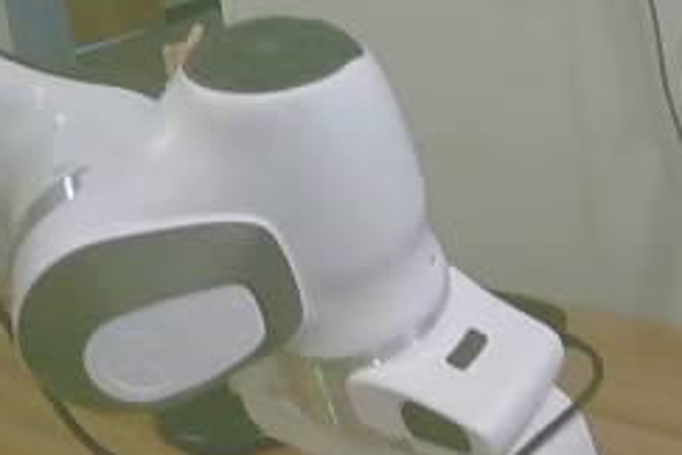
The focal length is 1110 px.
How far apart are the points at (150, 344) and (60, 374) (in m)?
0.038
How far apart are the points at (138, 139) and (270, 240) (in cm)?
6.6
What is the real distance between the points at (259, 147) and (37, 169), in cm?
12.0
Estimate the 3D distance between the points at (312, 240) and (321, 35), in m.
0.081
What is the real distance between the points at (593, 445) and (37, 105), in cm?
29.1
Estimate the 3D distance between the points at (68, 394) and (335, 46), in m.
0.172
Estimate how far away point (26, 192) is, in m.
0.479
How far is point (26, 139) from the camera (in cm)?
51.0
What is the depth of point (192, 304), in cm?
41.6
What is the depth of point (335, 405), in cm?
48.4
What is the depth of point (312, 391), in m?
0.486
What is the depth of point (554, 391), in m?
0.479
